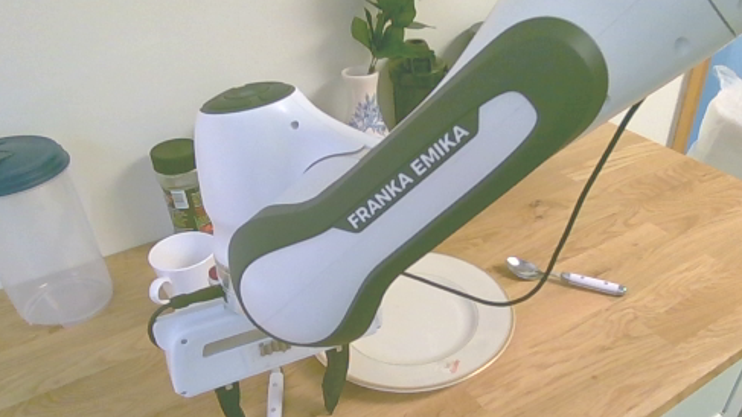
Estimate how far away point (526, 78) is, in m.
0.275
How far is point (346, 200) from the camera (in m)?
0.319
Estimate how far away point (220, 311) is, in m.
0.502
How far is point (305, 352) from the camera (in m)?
0.559
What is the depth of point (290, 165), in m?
0.427
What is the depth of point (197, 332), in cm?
49.1
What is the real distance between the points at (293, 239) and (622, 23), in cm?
19.8
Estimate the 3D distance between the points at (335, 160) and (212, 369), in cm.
22.6
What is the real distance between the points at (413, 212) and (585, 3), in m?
0.127
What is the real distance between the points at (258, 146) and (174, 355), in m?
0.196
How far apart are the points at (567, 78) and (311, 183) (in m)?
0.180
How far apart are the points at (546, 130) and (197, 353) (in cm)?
35.6
